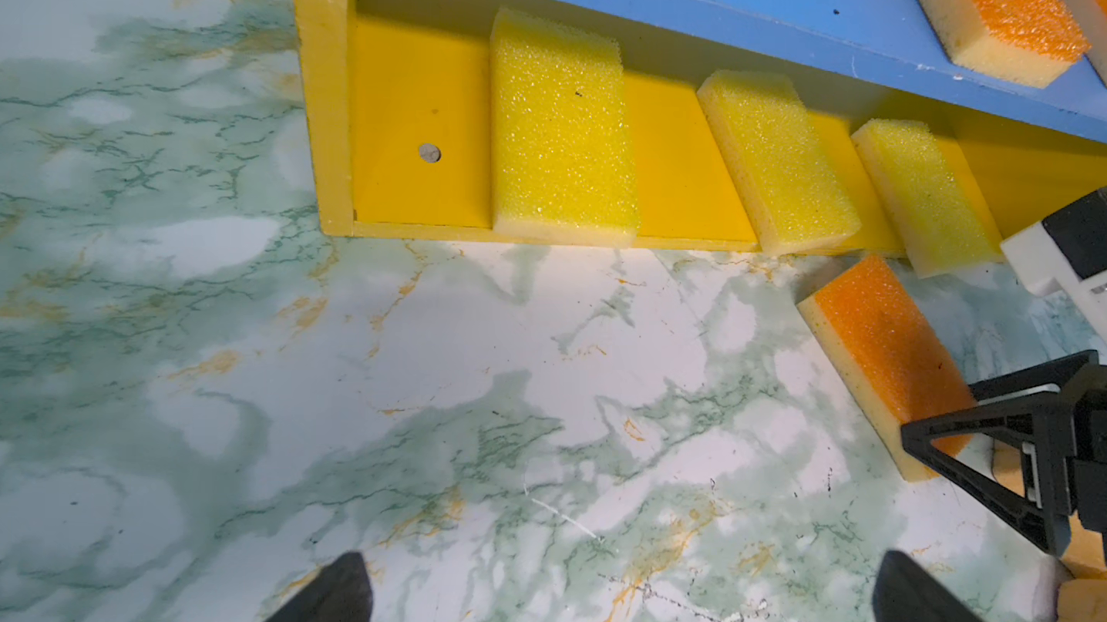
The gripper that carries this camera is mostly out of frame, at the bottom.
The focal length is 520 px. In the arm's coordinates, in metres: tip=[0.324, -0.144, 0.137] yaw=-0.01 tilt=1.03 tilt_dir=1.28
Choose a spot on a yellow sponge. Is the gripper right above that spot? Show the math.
Yellow sponge: at (559, 129)
Spot straight below the gripper: (472, 585)
Gap right in the image ≈ 0.011 m
Gap up in the image ≈ 0.185 m
Image right, in the arm's axes = (cos(yaw), sin(yaw)) = (cos(-0.01), sin(-0.01)) = (1.000, -0.010)
Image up, in the arm's axes = (-sin(yaw), cos(yaw)) = (0.010, 1.000)
Move = gap right × image right + gap up × image up = 0.011 × (1.000, -0.010) + 0.185 × (0.010, 1.000) = (0.013, 0.185) m
New position = tip + move = (0.324, -0.144) + (0.013, 0.185) = (0.337, 0.041) m
Length of the move = √(0.013² + 0.185²) = 0.185 m
Lined up (within 0.02 m)? 0.185 ≥ 0.02, so no
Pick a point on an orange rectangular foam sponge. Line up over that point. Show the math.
Orange rectangular foam sponge: at (888, 354)
Spot straight below the gripper: (472, 585)
Gap right in the image ≈ 0.228 m
Gap up in the image ≈ 0.113 m
Image right, in the arm's axes = (cos(yaw), sin(yaw)) = (cos(-0.01), sin(-0.01)) = (1.000, -0.010)
Image up, in the arm's axes = (-sin(yaw), cos(yaw)) = (0.010, 1.000)
Move = gap right × image right + gap up × image up = 0.228 × (1.000, -0.010) + 0.113 × (0.010, 1.000) = (0.229, 0.111) m
New position = tip + move = (0.324, -0.144) + (0.229, 0.111) = (0.553, -0.033) m
Length of the move = √(0.229² + 0.111²) = 0.254 m
Lined up already (within 0.02 m)? 0.254 ≥ 0.02, so no
